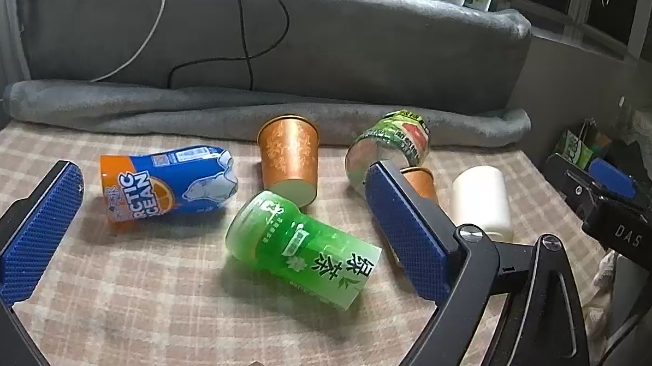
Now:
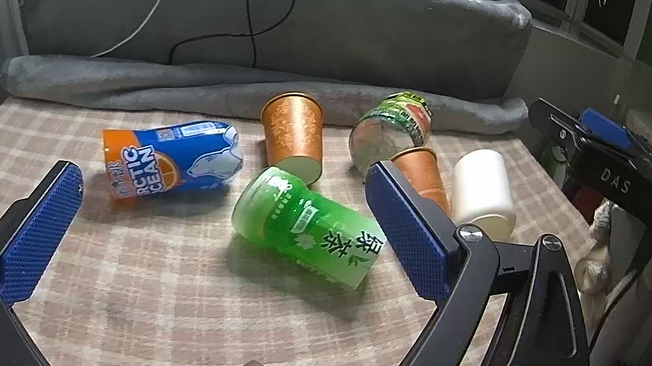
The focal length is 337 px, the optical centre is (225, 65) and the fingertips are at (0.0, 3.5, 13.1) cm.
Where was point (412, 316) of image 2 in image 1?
[406, 335]
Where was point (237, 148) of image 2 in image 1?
[232, 172]
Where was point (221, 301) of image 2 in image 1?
[215, 321]
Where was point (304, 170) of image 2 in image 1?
[297, 193]
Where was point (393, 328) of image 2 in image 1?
[387, 347]
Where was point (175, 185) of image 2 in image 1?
[170, 208]
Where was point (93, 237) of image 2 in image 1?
[92, 259]
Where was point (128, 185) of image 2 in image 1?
[124, 209]
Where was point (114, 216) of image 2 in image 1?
[112, 238]
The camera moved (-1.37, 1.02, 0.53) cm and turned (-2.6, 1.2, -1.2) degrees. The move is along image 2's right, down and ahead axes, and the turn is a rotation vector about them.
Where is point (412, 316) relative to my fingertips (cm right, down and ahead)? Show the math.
Match in image 1: (406, 335)
Lens distortion: too large to triangulate
Depth ≈ 18.5 cm
Right of the camera ≈ 15.3 cm
Down from the camera ≈ 20.6 cm
From the fingertips = (right, down, depth) - fingertips = (15.3, 20.6, 18.5) - (0.0, 3.5, 13.1) = (15.3, 17.1, 5.4) cm
Is that point where the fingertips would close? no
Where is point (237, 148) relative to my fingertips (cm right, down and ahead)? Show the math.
Match in image 1: (232, 172)
Lens distortion: too large to triangulate
Depth ≈ 30.3 cm
Right of the camera = (x - centre x) · depth / focal length = (237 - 225) · 30.3 / 337 = 1.1 cm
Down from the camera = (y - centre y) · depth / focal length = (148 - 65) · 30.3 / 337 = 7.5 cm
From the fingertips = (right, down, depth) - fingertips = (1.1, 7.5, 30.3) - (0.0, 3.5, 13.1) = (1.1, 4.0, 17.2) cm
Is that point where the fingertips would close? no
